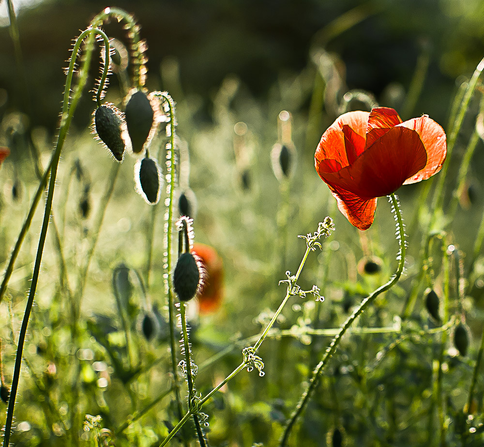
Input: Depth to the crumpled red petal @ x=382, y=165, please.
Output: around 0.276 m
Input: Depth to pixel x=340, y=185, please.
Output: around 0.282 m
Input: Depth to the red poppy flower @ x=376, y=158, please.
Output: around 0.274 m
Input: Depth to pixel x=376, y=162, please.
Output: around 0.274 m
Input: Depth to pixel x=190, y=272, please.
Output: around 0.285 m
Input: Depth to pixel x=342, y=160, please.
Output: around 0.300 m
